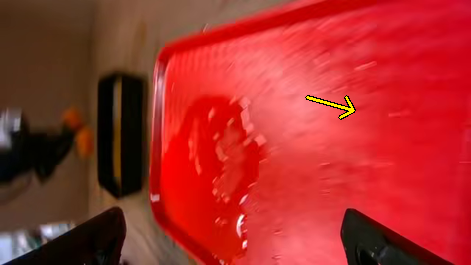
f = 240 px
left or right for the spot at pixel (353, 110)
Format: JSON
{"estimate": "right"}
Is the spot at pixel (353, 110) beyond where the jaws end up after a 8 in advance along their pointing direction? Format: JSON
{"estimate": false}
